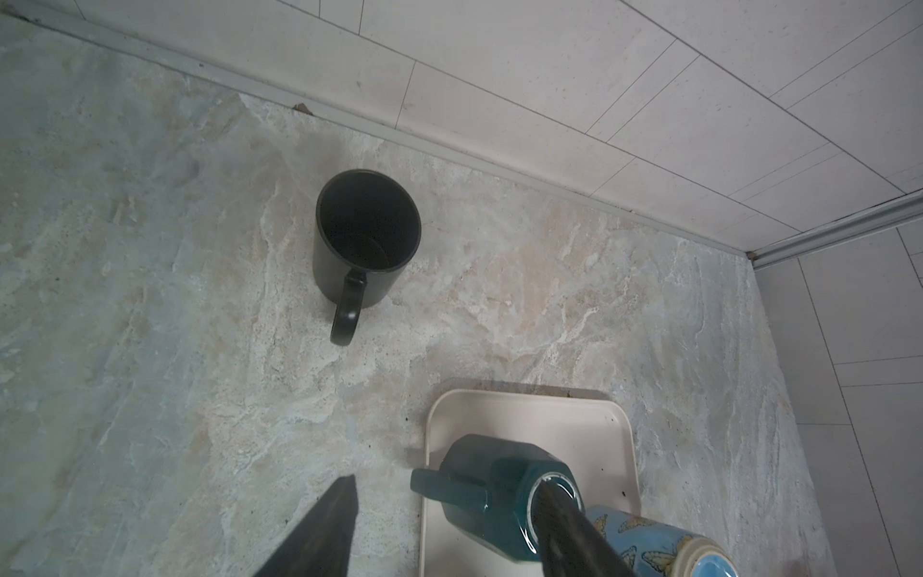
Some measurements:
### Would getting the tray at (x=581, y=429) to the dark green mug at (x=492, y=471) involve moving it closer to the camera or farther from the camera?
closer

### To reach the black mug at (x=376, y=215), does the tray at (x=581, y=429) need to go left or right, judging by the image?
left

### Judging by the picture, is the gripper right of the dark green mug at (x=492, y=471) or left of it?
left

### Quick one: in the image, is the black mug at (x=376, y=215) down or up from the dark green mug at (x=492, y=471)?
up

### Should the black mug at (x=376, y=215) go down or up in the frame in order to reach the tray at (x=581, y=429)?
down

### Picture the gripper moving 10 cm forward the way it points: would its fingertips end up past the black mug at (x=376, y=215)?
nope

